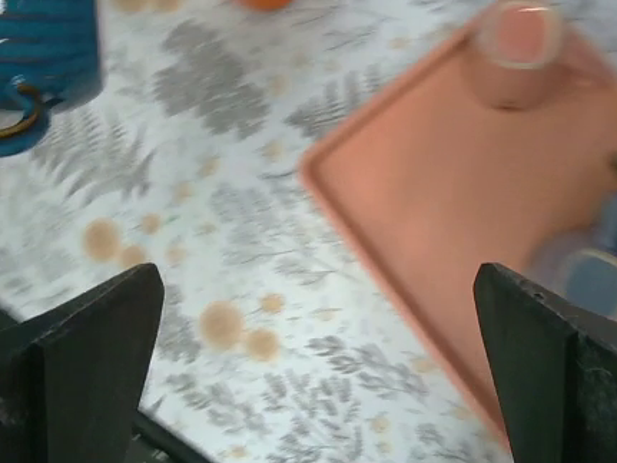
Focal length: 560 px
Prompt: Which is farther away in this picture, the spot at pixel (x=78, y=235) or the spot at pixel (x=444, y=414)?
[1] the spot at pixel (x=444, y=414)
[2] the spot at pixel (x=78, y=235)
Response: 2

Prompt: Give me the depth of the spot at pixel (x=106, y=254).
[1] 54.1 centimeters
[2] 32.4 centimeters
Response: 1

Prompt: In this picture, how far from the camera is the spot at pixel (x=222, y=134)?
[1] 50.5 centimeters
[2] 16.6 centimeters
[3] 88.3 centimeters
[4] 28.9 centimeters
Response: 1

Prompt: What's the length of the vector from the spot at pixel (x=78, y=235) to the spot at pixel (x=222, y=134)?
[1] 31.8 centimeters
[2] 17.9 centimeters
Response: 2

